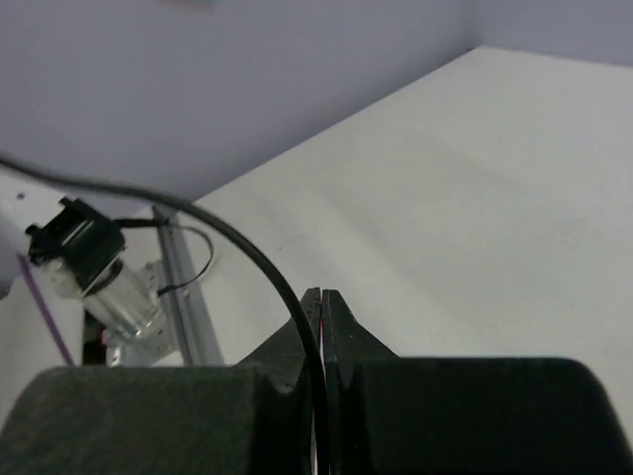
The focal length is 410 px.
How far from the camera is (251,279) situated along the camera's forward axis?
520mm

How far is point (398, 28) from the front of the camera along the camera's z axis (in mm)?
795

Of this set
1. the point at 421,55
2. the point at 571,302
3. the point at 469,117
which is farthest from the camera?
the point at 421,55

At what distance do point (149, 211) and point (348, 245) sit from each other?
42.4cm

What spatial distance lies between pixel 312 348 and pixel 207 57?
0.707 m

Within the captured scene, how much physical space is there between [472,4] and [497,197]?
0.534 meters

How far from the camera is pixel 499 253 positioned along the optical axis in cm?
41.3

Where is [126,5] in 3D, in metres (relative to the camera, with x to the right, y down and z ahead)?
(-0.286, -0.349, 0.615)

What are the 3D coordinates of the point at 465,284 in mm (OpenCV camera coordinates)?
(147, 47, 399)

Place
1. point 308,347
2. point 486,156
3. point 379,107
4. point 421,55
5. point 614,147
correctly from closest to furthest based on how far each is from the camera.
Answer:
point 308,347 < point 614,147 < point 486,156 < point 379,107 < point 421,55

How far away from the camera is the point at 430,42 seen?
837 mm

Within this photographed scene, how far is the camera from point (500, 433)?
0.100ft

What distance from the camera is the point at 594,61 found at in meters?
0.631

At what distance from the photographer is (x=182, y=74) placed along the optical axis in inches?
27.10

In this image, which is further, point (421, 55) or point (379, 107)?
point (421, 55)

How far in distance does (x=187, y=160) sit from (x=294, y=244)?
0.334 m

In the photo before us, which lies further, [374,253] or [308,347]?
[374,253]

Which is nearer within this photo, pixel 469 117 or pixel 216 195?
pixel 469 117

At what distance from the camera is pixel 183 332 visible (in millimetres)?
487

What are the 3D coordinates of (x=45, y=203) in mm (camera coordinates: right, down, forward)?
(-281, -35, 426)

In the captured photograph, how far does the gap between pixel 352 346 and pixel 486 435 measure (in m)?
0.064

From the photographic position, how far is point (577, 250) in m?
0.383

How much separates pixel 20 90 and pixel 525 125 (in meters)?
0.740
